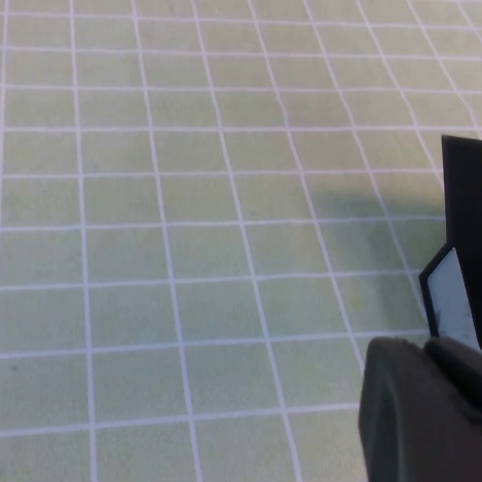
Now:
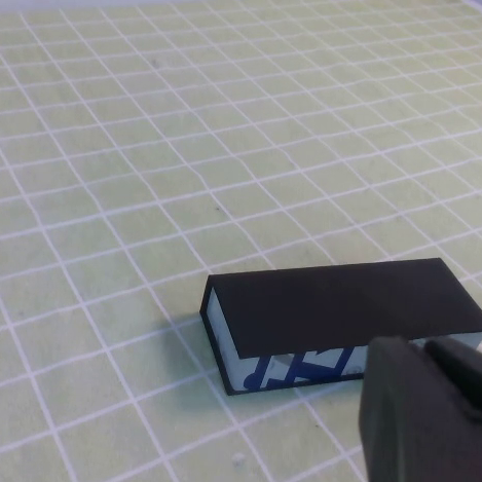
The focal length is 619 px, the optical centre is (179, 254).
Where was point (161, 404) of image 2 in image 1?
hidden
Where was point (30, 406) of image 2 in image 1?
[248, 309]
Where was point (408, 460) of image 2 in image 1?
on the gripper
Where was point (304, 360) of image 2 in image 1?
out of view
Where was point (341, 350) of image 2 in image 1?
out of view
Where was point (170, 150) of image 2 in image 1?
[441, 71]
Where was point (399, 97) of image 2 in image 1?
out of view
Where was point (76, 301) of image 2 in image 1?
[309, 216]
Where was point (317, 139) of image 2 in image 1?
out of view
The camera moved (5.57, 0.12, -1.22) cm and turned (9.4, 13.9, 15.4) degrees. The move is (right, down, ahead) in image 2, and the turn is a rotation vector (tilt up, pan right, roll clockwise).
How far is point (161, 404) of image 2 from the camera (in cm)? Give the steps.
Same point in image 1: hidden, so can't triangulate
Depth by eye ≈ 37.2 cm
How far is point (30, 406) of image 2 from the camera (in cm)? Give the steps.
Same point in image 1: (248, 309)
Lens distortion: small
Without the rotation = (248, 309) rotated by (-9.4, -13.9, -15.4) degrees = (125, 412)
Parallax in x = 125 - 30 = 95 px
Pixels from centre = 125 - 179 = -54 px
Depth = (focal length · move right - pixels from centre · move ahead) / parallax = (619 · 5.57 - (-54) · (-1.22)) / 95 = (3447.83 - 65.88) / 95 = 3381.95 / 95 = 35.6 cm
